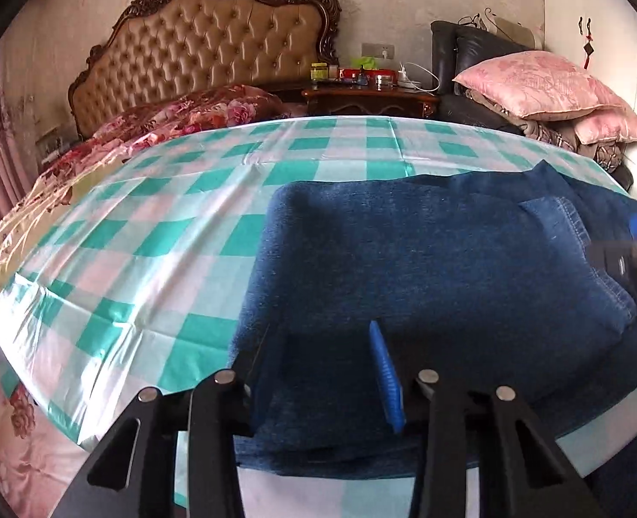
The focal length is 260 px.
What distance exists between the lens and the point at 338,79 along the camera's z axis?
107.8 centimetres

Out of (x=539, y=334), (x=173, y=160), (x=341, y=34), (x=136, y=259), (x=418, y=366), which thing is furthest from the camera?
(x=341, y=34)

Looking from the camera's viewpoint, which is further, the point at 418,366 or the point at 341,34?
the point at 341,34

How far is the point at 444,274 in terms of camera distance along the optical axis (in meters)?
0.15

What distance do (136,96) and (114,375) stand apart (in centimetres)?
197.6

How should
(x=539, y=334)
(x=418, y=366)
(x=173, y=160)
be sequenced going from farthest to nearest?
(x=173, y=160) → (x=539, y=334) → (x=418, y=366)

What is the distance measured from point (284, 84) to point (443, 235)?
1441 millimetres

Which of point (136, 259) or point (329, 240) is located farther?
point (136, 259)

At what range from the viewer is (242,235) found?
0.22m

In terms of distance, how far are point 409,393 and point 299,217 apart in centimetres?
15.7

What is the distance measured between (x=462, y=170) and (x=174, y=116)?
4.100 feet

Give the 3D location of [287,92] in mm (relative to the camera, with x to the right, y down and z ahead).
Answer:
(-176, -906, 1226)

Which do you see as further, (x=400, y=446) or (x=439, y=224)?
(x=439, y=224)

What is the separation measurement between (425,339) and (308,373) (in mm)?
63

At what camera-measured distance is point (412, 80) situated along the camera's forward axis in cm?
104.5

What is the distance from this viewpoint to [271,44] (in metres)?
1.06

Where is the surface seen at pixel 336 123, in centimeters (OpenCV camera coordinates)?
(3.4, -26.4, 46.4)

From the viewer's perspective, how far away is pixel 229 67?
3.798ft

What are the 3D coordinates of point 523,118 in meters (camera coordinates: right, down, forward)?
(0.608, -0.426, 0.523)

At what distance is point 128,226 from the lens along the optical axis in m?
0.27

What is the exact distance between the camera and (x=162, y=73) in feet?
3.77

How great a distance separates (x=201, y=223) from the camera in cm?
24.8

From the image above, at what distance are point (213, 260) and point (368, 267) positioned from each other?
124 mm
